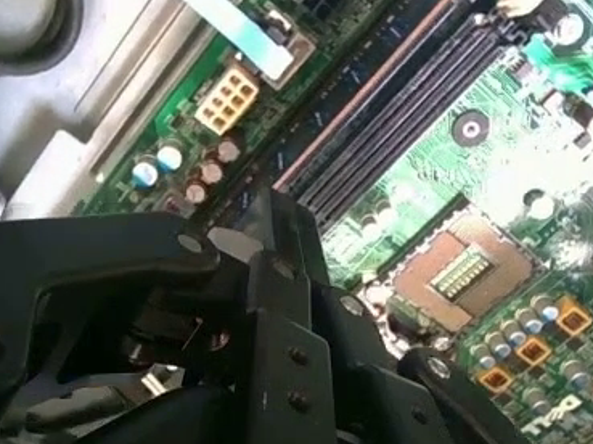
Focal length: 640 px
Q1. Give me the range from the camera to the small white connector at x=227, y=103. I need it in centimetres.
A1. 18.7 centimetres

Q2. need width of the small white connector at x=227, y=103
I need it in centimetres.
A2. 1.2 centimetres

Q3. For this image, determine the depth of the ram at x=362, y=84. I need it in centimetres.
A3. 16.3 centimetres

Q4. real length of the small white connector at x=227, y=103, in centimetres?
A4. 2.0 centimetres

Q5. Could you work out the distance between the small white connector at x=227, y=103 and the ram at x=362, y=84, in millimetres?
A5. 43 millimetres

